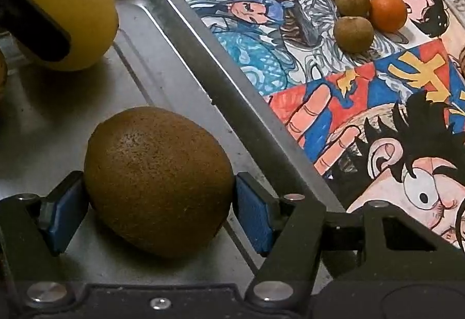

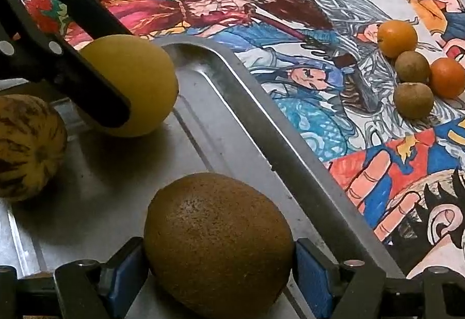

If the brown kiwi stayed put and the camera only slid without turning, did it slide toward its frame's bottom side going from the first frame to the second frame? no
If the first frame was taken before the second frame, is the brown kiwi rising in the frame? no
